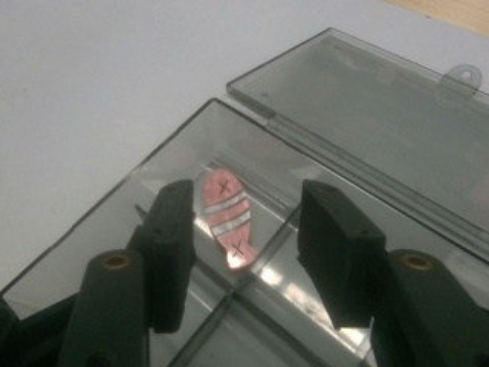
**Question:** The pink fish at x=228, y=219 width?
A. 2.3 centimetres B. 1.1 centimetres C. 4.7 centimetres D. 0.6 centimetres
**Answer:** A.

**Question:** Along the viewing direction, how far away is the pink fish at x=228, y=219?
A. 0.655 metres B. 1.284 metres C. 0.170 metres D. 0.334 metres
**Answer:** C.

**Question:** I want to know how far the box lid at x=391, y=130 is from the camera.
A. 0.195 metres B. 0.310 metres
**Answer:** A.

